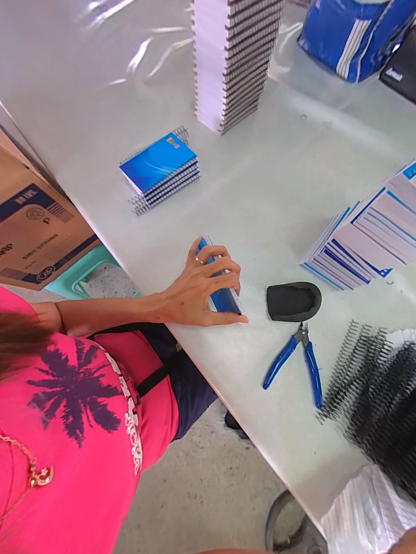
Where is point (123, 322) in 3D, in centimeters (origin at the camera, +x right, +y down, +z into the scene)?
(-13.8, 7.4, 31.1)

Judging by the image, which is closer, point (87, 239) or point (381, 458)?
point (381, 458)

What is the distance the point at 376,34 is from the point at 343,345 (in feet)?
2.076

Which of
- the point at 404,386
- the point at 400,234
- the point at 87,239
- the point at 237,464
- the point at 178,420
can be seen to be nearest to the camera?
the point at 400,234

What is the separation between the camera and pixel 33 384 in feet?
0.615

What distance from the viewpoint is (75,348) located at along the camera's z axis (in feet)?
0.813

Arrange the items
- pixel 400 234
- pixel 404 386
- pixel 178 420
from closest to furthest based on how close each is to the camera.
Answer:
pixel 400 234 < pixel 404 386 < pixel 178 420

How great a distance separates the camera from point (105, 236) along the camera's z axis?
371mm

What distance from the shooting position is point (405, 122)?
0.446 metres

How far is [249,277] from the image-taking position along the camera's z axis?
35.7 centimetres

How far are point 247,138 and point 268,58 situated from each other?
12.3 cm

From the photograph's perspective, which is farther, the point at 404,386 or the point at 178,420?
the point at 178,420

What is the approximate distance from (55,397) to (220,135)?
0.542 meters

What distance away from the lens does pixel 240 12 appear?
26.4cm

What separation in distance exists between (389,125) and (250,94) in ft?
1.125

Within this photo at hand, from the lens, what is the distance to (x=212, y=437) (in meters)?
0.956

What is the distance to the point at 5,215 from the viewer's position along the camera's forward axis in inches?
15.23

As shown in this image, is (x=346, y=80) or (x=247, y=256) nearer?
(x=247, y=256)

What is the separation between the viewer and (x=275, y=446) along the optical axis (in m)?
0.286

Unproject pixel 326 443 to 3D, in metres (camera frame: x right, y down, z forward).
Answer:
(0.178, 0.250, 0.285)

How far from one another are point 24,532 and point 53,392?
3.95 inches

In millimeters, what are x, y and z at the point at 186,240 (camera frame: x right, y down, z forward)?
(-44, -74, 381)

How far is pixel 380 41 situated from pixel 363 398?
27.78 inches
